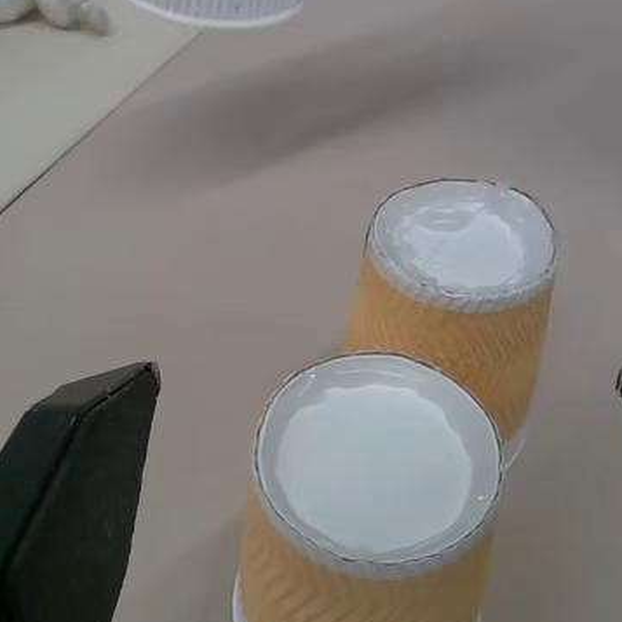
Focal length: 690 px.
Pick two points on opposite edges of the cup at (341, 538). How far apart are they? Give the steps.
Actual span ≈ 5.3 cm
Endpoints: (244, 525), (489, 558)
Apparent span = √((489 - 244)² + (558 - 525)²) = 247 px
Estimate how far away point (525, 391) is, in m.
0.21
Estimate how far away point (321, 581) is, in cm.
13.4
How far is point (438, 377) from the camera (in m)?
0.15
